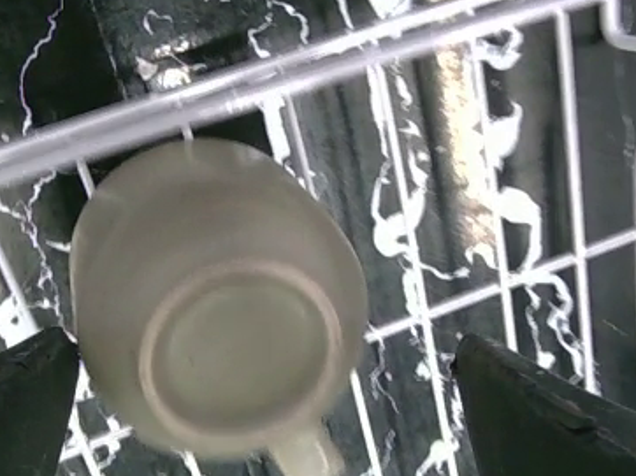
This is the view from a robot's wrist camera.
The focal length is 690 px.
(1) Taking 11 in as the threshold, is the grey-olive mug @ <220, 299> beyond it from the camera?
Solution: No
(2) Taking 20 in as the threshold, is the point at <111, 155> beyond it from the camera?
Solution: No
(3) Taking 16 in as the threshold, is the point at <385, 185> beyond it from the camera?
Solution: No
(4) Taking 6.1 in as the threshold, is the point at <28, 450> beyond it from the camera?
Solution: No
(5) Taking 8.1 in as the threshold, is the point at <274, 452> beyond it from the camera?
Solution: No
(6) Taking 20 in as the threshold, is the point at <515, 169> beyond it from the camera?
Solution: No
